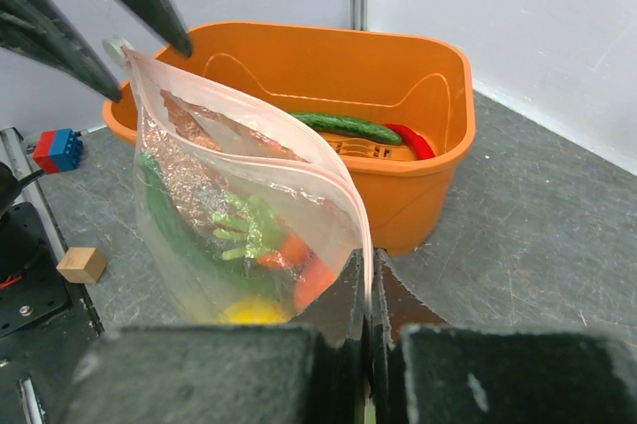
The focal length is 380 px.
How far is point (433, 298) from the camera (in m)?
0.438
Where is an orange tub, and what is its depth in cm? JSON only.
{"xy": [387, 79], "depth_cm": 55.9}
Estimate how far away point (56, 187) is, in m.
0.536
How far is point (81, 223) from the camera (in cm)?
49.4
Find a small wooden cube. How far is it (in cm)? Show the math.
Position in the image: (81, 265)
Edge pixels: (71, 282), (94, 248)
Size in the image = √((94 − 71)² + (282 − 248)²) = 41 px
Actual size ≈ 4.6 cm
Distance from the camera = focal length × actual size ÷ size in the image = 380 × 4.6 ÷ 41 = 42.6 cm
